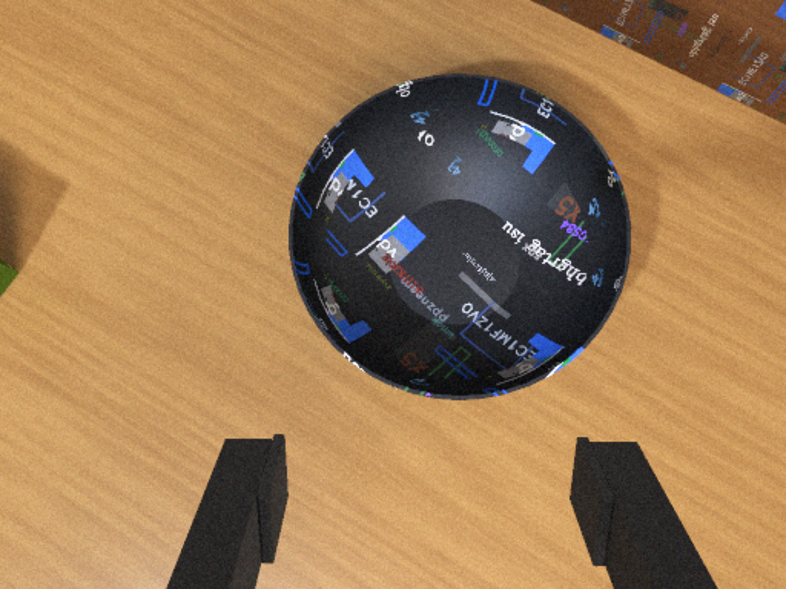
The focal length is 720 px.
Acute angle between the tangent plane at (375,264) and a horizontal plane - 31 degrees
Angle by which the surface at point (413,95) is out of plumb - 10 degrees
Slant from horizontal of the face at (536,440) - 0 degrees
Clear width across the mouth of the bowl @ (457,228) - 15.2 cm
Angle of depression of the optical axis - 77 degrees
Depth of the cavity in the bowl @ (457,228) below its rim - 5.5 cm
